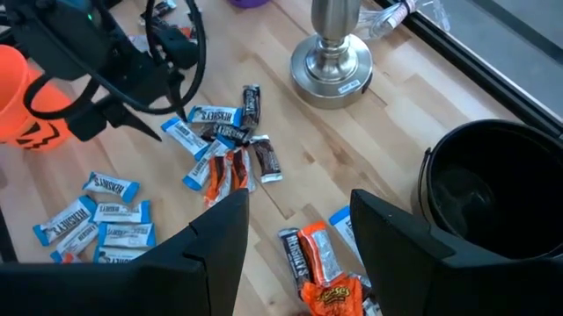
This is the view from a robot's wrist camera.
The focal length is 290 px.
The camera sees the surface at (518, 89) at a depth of 42 cm.
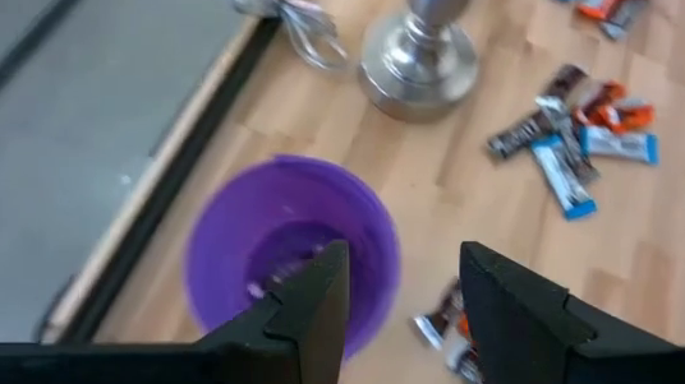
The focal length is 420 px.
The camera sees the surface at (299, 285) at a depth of 8 cm.
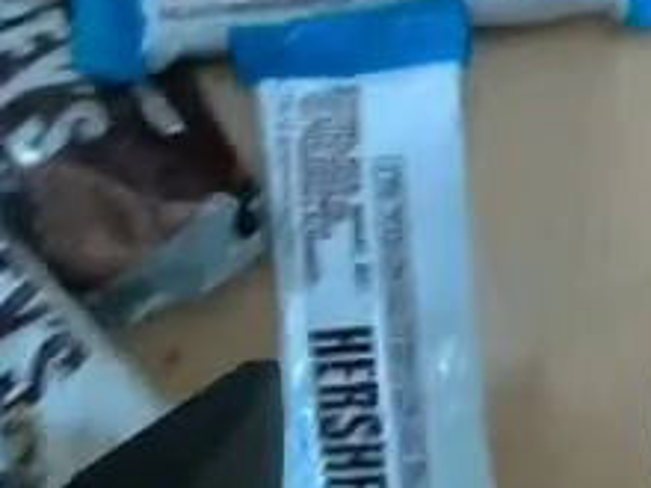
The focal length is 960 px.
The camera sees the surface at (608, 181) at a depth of 15 cm.
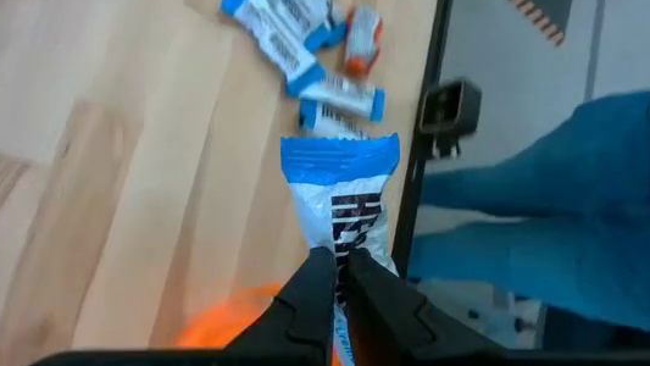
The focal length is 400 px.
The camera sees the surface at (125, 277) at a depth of 25 cm.
